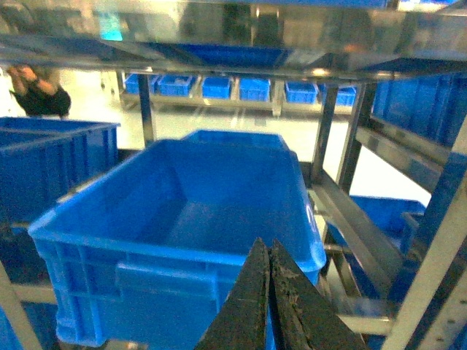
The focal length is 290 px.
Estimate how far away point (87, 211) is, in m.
0.40
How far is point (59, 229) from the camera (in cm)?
35.2
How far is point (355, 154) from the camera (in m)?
1.03
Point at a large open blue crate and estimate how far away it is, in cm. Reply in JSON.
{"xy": [182, 211], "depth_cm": 70.6}
